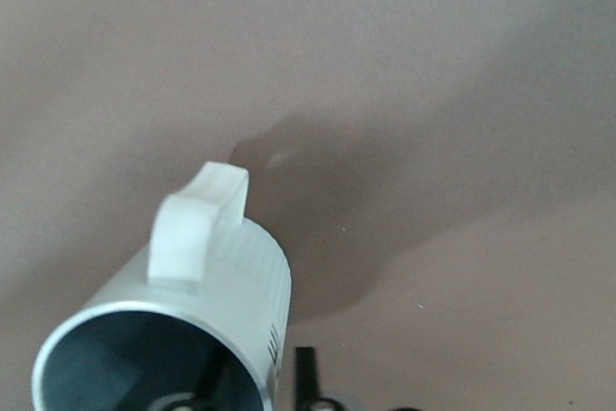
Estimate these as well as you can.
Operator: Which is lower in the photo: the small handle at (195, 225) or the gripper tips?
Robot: the gripper tips
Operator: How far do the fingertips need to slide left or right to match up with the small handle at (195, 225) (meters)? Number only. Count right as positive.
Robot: -0.020
